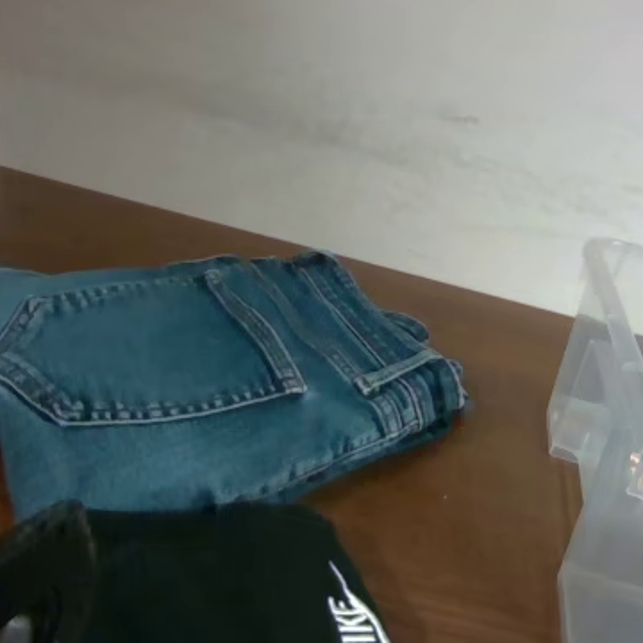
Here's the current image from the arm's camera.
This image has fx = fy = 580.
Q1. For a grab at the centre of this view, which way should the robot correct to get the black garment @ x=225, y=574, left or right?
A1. Left

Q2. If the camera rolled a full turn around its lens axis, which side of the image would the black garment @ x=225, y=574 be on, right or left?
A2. Left

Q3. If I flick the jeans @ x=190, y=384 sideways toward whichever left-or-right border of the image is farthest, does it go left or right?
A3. Right

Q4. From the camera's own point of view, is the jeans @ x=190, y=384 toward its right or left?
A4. Left

